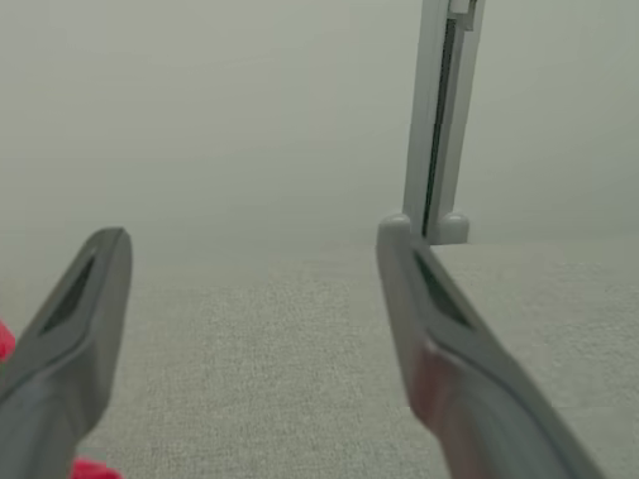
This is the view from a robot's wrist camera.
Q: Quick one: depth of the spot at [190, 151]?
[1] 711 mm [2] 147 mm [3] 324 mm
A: 1
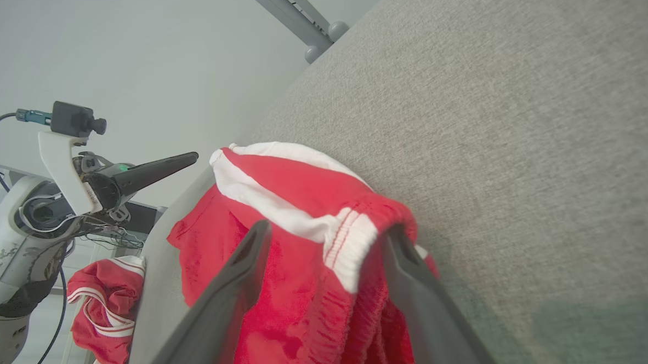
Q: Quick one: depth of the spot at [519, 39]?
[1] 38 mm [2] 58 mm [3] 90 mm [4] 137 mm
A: 4
